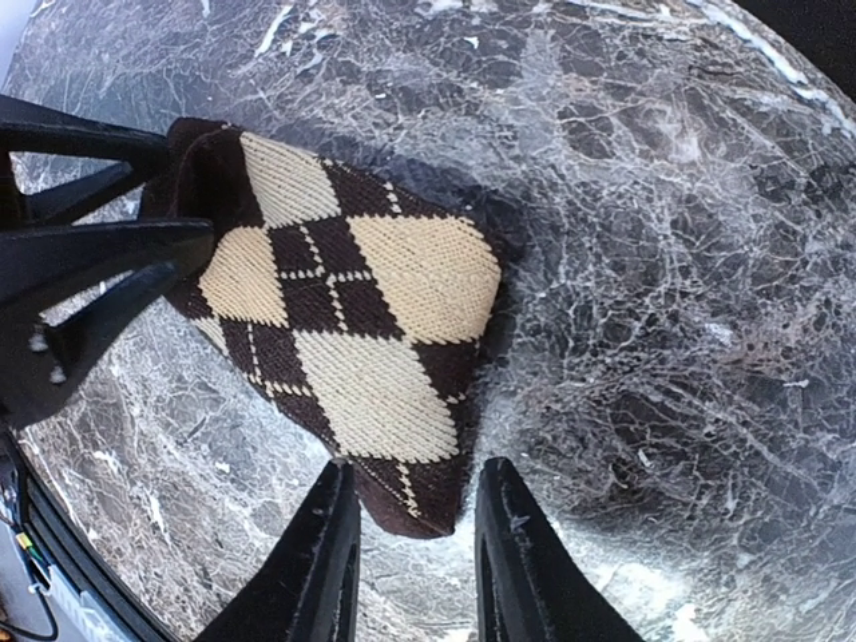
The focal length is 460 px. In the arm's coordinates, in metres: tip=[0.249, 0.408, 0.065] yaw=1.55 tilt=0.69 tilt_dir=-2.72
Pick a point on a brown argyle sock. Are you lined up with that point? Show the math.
Brown argyle sock: pixel (345, 293)
Where the gripper would land, going straight down: (483, 425)
Gap right in the picture ≈ -0.034 m
Gap up in the picture ≈ 0.038 m
Picture right, in the arm's axes = (cos(yaw), sin(yaw)) = (cos(1.55), sin(1.55)) = (0.021, 1.000)
Picture up, in the arm's axes = (-sin(yaw), cos(yaw)) = (-1.000, 0.021)
Move = gap right × picture right + gap up × picture up = -0.034 × (0.021, 1.000) + 0.038 × (-1.000, 0.021) = (-0.039, -0.033) m
Goal = tip + move = (0.249, 0.408) + (-0.039, -0.033) = (0.210, 0.375) m
Length of the move = √((-0.039)² + (-0.033)²) = 0.051 m
Lined up (within 0.02 m)? 0.051 ≥ 0.02, so no
